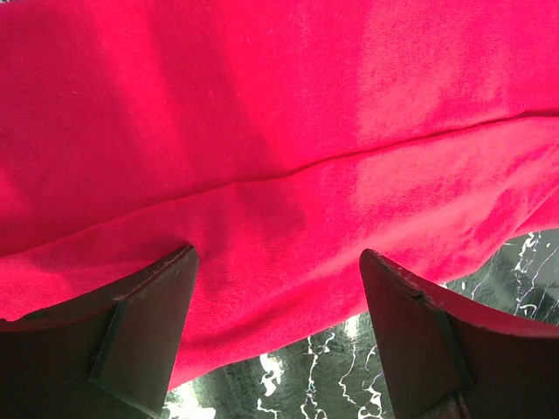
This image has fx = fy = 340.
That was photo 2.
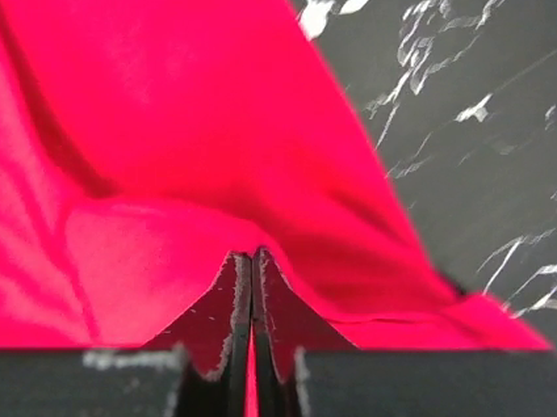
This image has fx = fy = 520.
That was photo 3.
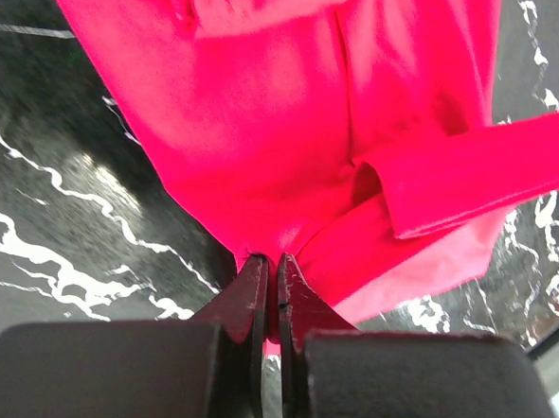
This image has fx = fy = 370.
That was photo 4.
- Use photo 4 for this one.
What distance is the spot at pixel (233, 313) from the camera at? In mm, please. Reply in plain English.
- The spot at pixel (233, 313) is at a depth of 83 mm.
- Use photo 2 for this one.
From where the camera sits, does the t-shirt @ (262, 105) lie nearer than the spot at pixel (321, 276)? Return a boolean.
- true
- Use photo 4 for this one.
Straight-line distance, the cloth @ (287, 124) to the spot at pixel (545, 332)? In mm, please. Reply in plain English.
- As the crow flies, the cloth @ (287, 124) to the spot at pixel (545, 332) is 413 mm.
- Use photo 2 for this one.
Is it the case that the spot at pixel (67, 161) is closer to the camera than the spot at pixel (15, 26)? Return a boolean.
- false
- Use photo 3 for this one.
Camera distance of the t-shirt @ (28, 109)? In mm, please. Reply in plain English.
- The t-shirt @ (28, 109) appears at a camera distance of 181 mm.
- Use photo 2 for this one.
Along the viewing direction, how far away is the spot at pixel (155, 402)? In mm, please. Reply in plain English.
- Seen from the camera, the spot at pixel (155, 402) lies at a depth of 107 mm.
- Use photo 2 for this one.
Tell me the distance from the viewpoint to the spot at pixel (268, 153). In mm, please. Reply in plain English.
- The spot at pixel (268, 153) lies at roughly 144 mm from the camera.
